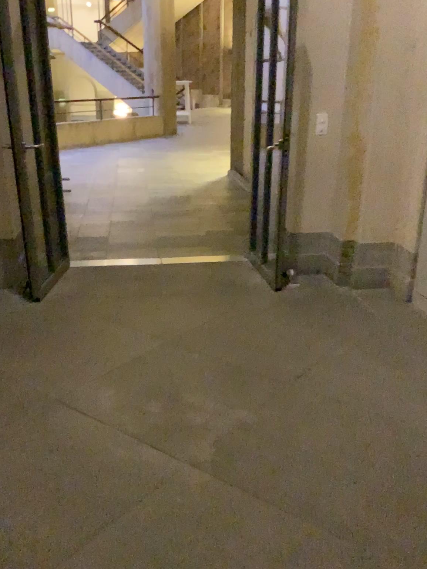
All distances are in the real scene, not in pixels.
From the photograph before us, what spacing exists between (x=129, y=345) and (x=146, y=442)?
0.97 m

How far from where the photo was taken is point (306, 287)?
14.3 feet

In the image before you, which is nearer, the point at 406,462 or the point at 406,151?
the point at 406,462

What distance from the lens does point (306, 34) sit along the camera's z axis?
4182 millimetres

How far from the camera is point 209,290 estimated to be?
431 centimetres

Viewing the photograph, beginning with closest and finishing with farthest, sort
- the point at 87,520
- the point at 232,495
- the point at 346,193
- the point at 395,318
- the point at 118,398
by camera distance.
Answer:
1. the point at 87,520
2. the point at 232,495
3. the point at 118,398
4. the point at 395,318
5. the point at 346,193

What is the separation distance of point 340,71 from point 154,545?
10.8ft

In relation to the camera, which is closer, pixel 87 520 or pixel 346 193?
pixel 87 520

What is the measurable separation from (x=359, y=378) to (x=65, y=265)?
2.70 metres

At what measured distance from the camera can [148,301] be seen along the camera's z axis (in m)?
4.09

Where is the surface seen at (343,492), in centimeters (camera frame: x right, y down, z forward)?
(49, 79, 224)

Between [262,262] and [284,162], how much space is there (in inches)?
32.4

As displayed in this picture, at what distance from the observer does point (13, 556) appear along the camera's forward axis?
1.93m

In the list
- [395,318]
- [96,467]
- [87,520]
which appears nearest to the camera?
[87,520]

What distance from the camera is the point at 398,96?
3.97m

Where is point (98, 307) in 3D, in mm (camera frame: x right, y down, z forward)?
(-777, 152, 4000)

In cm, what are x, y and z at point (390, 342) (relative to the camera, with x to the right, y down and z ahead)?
(104, 34, 347)

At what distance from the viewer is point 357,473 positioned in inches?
92.6

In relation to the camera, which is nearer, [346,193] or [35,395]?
[35,395]

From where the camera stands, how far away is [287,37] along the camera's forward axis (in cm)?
434

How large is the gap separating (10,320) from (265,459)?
208cm

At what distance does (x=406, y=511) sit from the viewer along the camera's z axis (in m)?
2.14

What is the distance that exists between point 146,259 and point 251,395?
2.31 metres
